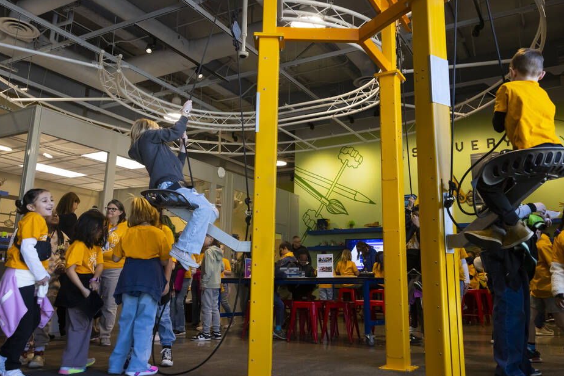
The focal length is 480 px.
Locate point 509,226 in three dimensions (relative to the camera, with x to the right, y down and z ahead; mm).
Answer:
(1217, 204, 2506)

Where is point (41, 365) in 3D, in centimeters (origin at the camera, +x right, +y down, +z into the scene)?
(-197, 145, 407)

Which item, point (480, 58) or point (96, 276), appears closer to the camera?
point (96, 276)

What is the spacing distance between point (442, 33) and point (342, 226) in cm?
1180

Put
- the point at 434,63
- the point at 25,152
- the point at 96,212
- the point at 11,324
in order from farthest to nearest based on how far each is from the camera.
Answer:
the point at 25,152 > the point at 96,212 > the point at 11,324 > the point at 434,63

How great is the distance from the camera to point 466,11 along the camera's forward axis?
987cm

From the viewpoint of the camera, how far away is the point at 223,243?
3415mm

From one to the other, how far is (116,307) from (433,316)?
4900 mm

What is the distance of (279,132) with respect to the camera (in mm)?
16192

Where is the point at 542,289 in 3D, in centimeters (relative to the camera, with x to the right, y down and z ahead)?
(238, 93, 430)

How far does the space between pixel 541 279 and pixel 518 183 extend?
2394 mm

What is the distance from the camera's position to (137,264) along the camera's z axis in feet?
12.3

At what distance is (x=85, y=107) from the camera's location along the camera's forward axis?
1256 cm

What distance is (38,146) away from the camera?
7603 mm

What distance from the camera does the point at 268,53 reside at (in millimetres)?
3529

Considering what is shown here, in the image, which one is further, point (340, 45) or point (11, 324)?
point (340, 45)

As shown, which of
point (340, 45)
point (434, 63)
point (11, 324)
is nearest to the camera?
point (434, 63)

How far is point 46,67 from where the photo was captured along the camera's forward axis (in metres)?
10.7

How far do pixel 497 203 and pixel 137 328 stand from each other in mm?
2684

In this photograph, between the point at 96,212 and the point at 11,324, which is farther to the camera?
the point at 96,212

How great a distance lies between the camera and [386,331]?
3809mm

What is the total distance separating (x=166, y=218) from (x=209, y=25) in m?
5.68

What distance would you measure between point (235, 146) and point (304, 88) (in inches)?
178
